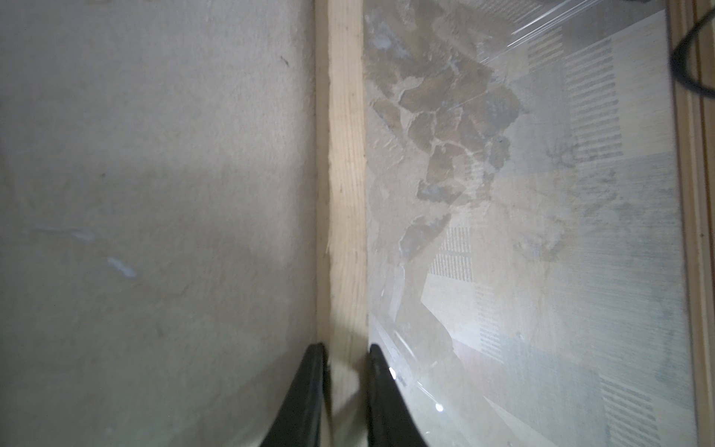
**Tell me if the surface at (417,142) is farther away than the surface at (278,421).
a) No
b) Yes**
b

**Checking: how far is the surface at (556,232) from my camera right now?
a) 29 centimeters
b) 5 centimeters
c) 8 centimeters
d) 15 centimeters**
d

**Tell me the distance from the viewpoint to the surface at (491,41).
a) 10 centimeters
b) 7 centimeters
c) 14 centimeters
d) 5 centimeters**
c

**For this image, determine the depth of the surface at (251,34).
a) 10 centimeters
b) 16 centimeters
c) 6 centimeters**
a

